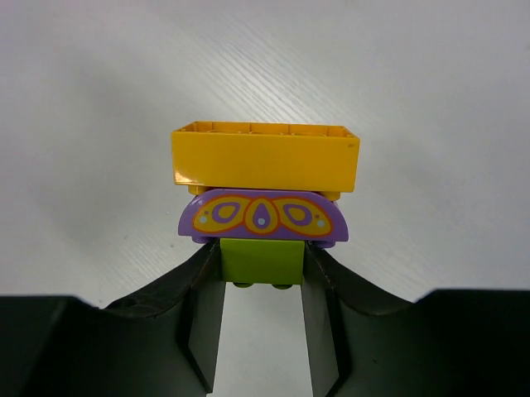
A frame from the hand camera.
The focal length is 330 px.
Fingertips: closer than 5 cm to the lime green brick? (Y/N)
Y
